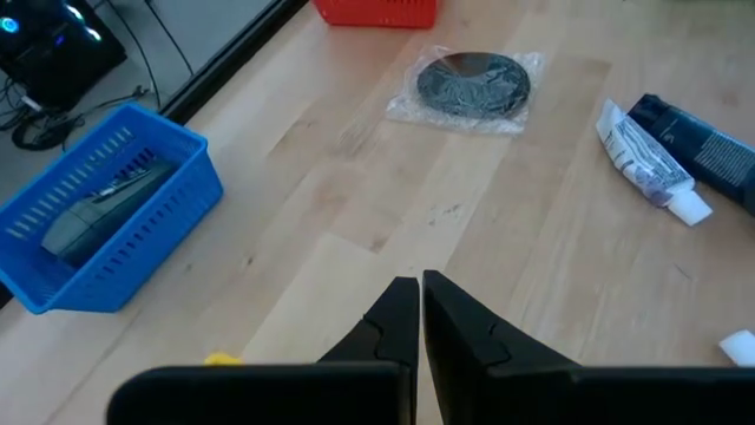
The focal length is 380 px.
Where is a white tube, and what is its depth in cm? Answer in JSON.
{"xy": [645, 164], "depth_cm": 25.1}
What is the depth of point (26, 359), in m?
0.28
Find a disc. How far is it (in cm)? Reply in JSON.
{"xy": [473, 84], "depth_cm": 33.9}
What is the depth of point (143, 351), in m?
0.27
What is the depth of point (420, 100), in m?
0.34
